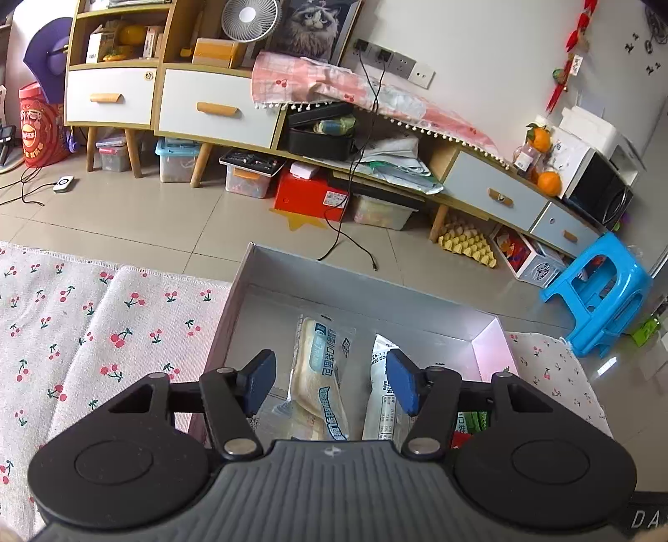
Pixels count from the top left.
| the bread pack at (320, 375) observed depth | 18 centimeters |
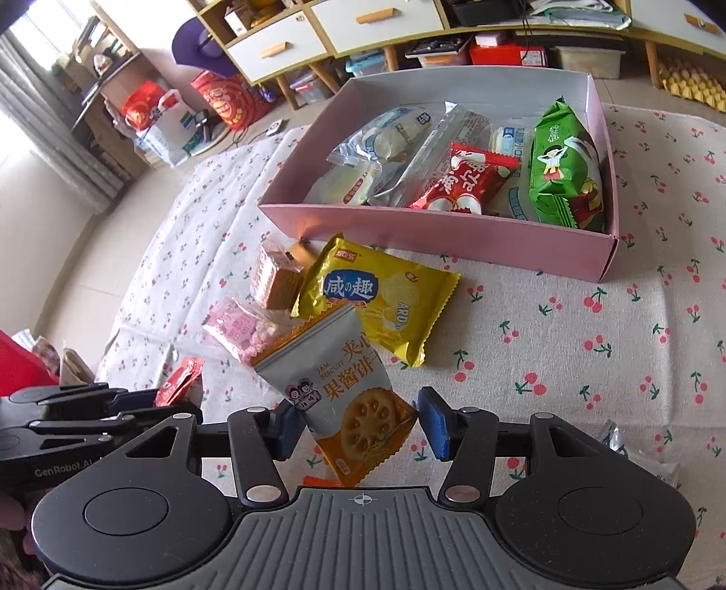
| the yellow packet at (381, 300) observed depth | 20 centimeters |
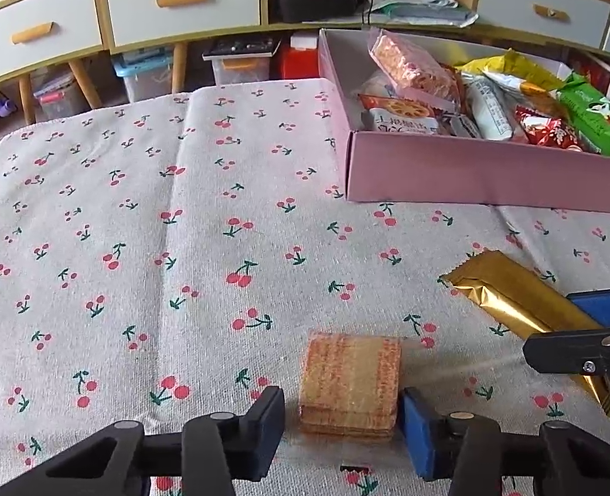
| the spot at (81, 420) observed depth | 15 centimeters |
